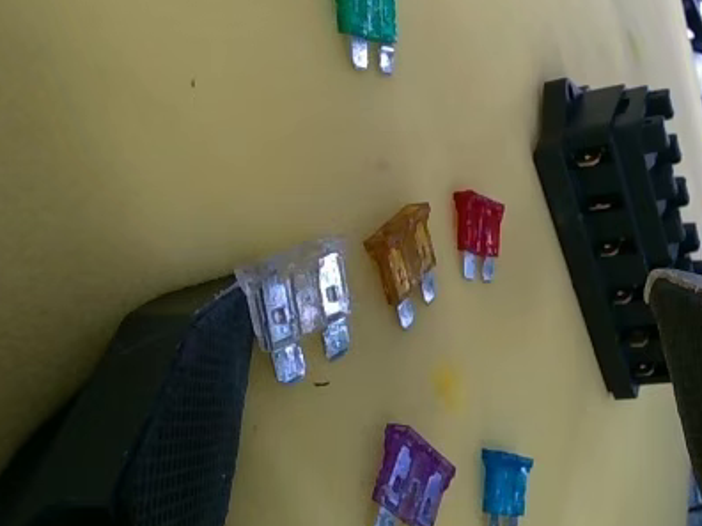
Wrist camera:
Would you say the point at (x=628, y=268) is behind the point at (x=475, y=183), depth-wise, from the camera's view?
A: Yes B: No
A: Yes
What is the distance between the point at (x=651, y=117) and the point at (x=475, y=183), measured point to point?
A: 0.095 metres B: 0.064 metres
B: 0.064 metres
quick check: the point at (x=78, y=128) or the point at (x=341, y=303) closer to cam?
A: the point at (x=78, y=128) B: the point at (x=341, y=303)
A: the point at (x=78, y=128)
